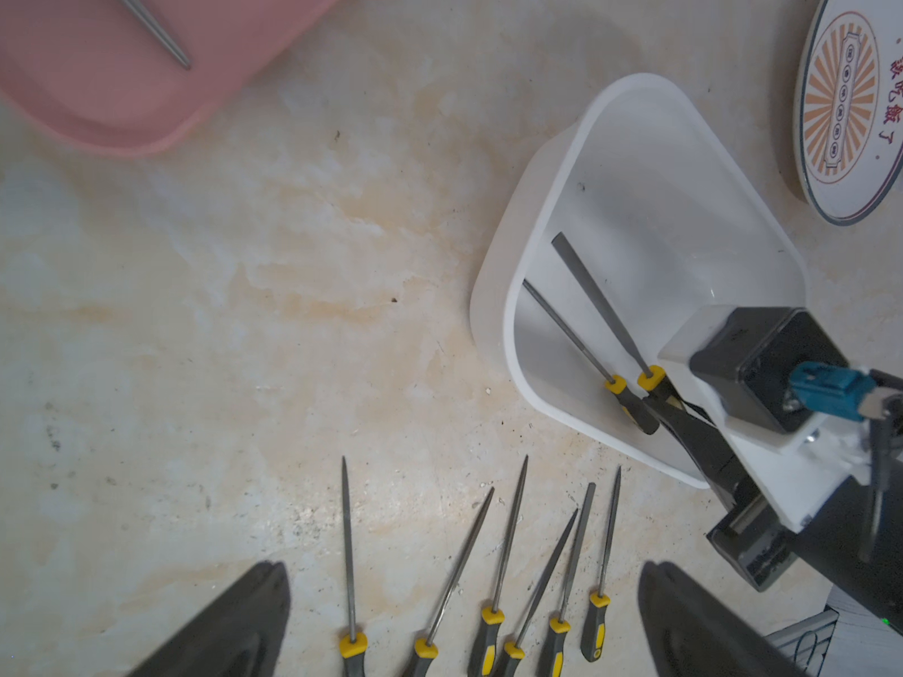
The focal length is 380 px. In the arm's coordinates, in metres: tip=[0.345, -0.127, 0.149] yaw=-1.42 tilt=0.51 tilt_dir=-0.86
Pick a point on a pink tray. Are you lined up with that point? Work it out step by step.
Pink tray: pixel (104, 75)
Where the gripper would land: (345, 401)
Error right in the image ~ -0.084 m
Error up in the image ~ 0.137 m
Image right, in the arm's axes = (cos(yaw), sin(yaw)) = (cos(-1.42), sin(-1.42)) = (0.150, -0.989)
Image up, in the arm's axes = (-sin(yaw), cos(yaw)) = (0.989, 0.150)
Move = error right * image right + error up * image up = -0.084 * (0.150, -0.989) + 0.137 * (0.989, 0.150) = (0.123, 0.104) m
Goal = tip + move = (0.345, -0.127) + (0.123, 0.104) = (0.468, -0.023) m
Length of the move = sqrt(0.123**2 + 0.104**2) = 0.161 m
Lined up (within 0.02 m)? 0.161 >= 0.02, so no
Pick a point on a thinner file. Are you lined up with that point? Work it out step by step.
Thinner file: pixel (566, 328)
Where the gripper would land: (345, 401)
Error right in the image ~ 0.149 m
Error up in the image ~ 0.030 m
Image right, in the arm's axes = (cos(yaw), sin(yaw)) = (cos(-1.42), sin(-1.42)) = (0.150, -0.989)
Image up, in the arm's axes = (-sin(yaw), cos(yaw)) = (0.989, 0.150)
Move = error right * image right + error up * image up = 0.149 * (0.150, -0.989) + 0.030 * (0.989, 0.150) = (0.052, -0.143) m
Goal = tip + move = (0.345, -0.127) + (0.052, -0.143) = (0.397, -0.270) m
Length of the move = sqrt(0.052**2 + (-0.143)**2) = 0.152 m
Lined up (within 0.02 m)? 0.152 >= 0.02, so no
